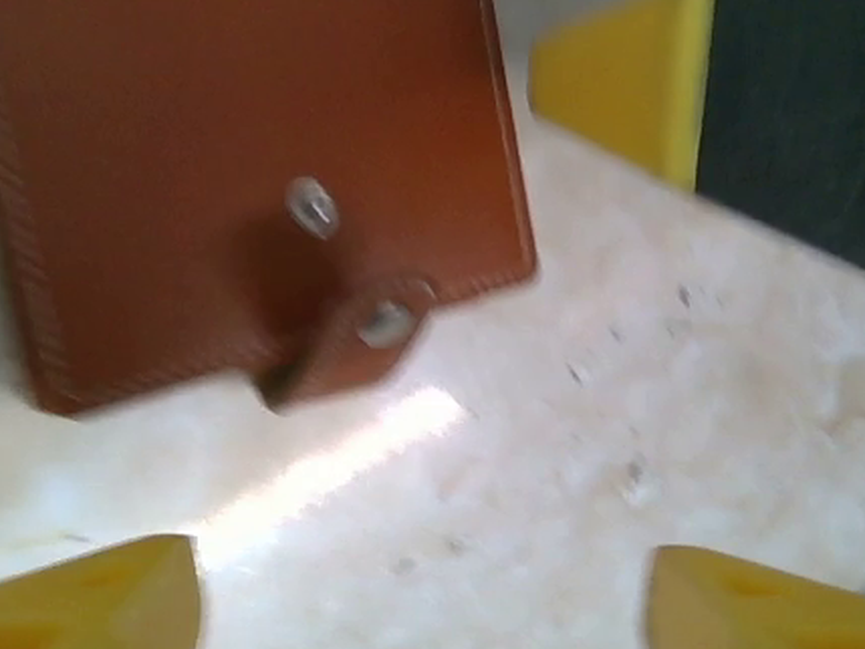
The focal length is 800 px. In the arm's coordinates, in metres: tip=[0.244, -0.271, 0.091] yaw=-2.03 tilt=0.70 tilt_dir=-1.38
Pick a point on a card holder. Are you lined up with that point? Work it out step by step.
Card holder: pixel (230, 164)
Going straight down, the gripper lands at: (204, 442)
Offset right in the image ≈ -0.001 m
Offset up in the image ≈ 0.054 m
Image right, in the arm's axes = (cos(yaw), sin(yaw)) = (cos(-2.03), sin(-2.03)) = (-0.443, -0.896)
Image up, in the arm's axes = (-sin(yaw), cos(yaw)) = (0.896, -0.443)
Move = offset right × image right + offset up × image up = -0.001 × (-0.443, -0.896) + 0.054 × (0.896, -0.443) = (0.049, -0.023) m
Goal = tip + move = (0.244, -0.271) + (0.049, -0.023) = (0.293, -0.294) m
Length of the move = √(0.049² + (-0.023)²) = 0.054 m
Lined up (within 0.02 m)? 0.054 ≥ 0.02, so no
